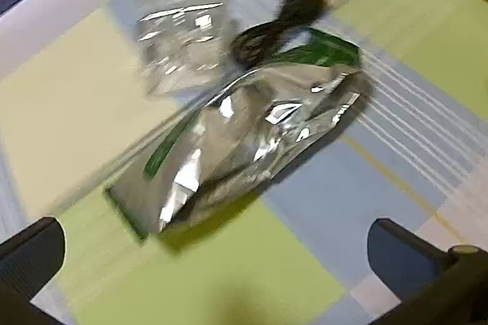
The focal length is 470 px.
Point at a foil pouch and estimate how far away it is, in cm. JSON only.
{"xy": [231, 143], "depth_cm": 28.3}
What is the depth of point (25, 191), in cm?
34.2
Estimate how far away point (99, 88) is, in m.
0.382
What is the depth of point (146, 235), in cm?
25.8
